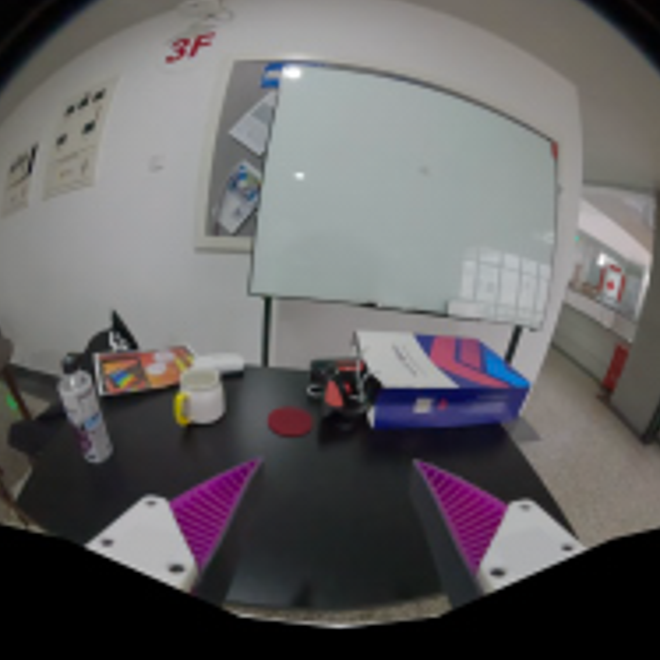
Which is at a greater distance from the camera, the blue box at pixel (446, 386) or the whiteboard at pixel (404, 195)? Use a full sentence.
Looking at the blue box at pixel (446, 386) and the whiteboard at pixel (404, 195), the one further back is the whiteboard.
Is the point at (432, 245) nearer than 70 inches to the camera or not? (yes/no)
yes
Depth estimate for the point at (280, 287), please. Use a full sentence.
The estimated depth of the point at (280, 287) from the camera is 39.8 inches.
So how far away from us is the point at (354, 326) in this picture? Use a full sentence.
The range from the camera to the point at (354, 326) is 60.6 inches.
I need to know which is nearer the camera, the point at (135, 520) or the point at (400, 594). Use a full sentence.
Comparing the point at (135, 520) with the point at (400, 594), the nearer to the camera is the point at (135, 520).
